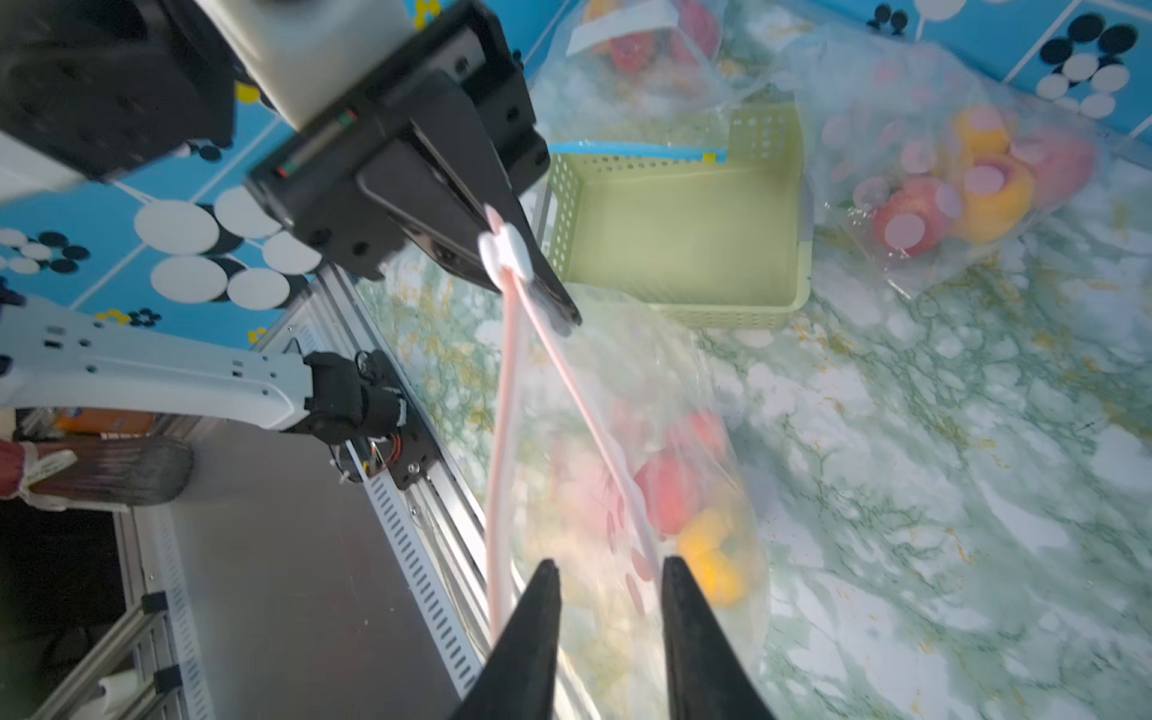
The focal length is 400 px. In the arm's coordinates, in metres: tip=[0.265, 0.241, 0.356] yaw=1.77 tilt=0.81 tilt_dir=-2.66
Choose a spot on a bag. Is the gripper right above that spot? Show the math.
Bag: at (942, 158)
Where the gripper would land: (692, 511)
Error right in the picture ≈ 0.229 m
Error up in the picture ≈ 0.273 m
Picture right, in the arm's axes = (cos(yaw), sin(yaw)) = (cos(1.77), sin(1.77)) = (-0.198, 0.980)
Picture up, in the arm's axes = (-sin(yaw), cos(yaw)) = (-0.980, -0.198)
Move = error right × picture right + error up × picture up = 0.229 × (-0.198, 0.980) + 0.273 × (-0.980, -0.198) = (-0.313, 0.170) m
Goal = tip + move = (0.265, 0.241) + (-0.313, 0.170) = (-0.048, 0.411) m
Distance to move = √((-0.313)² + 0.170²) = 0.356 m
Lined up (within 0.02 m)? 0.356 ≥ 0.02, so no
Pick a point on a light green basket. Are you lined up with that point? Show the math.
Light green basket: at (686, 233)
Where the gripper would land: (692, 511)
Error right in the picture ≈ 0.010 m
Error up in the picture ≈ 0.296 m
Picture right, in the arm's axes = (cos(yaw), sin(yaw)) = (cos(1.77), sin(1.77)) = (-0.198, 0.980)
Picture up, in the arm's axes = (-sin(yaw), cos(yaw)) = (-0.980, -0.198)
Move = error right × picture right + error up × picture up = 0.010 × (-0.198, 0.980) + 0.296 × (-0.980, -0.198) = (-0.292, -0.049) m
Goal = tip + move = (0.265, 0.241) + (-0.292, -0.049) = (-0.027, 0.192) m
Distance to move = √((-0.292)² + (-0.049)²) = 0.296 m
Lined up (within 0.02 m)? 0.296 ≥ 0.02, so no
